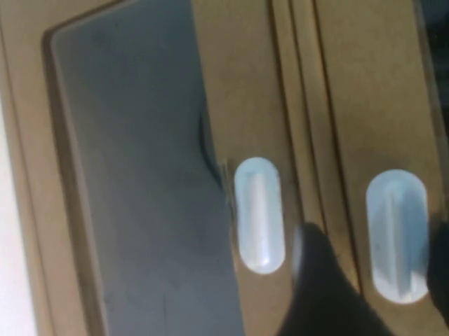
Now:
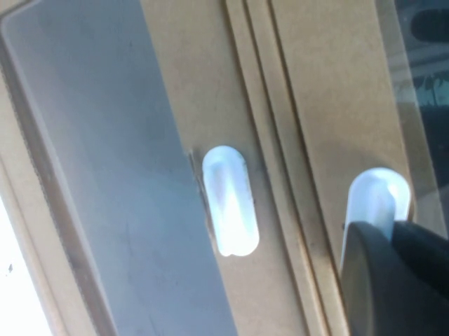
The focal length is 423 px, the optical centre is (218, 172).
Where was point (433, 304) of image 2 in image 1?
on the gripper
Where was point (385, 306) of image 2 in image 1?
on the gripper
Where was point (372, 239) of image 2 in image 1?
on the gripper
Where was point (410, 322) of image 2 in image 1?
on the gripper
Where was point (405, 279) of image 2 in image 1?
on the gripper
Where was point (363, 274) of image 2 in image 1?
on the gripper
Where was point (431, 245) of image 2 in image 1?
on the gripper
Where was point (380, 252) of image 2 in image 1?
on the gripper
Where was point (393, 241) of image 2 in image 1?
on the gripper
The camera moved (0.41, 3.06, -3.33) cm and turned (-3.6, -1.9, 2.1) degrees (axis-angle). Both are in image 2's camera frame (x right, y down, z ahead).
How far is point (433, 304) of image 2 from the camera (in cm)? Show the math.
Match in image 1: it moves with the camera, so can't triangulate
Depth ≈ 7.5 cm
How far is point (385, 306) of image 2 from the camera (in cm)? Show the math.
Match in image 1: it moves with the camera, so can't triangulate
Depth ≈ 7.4 cm
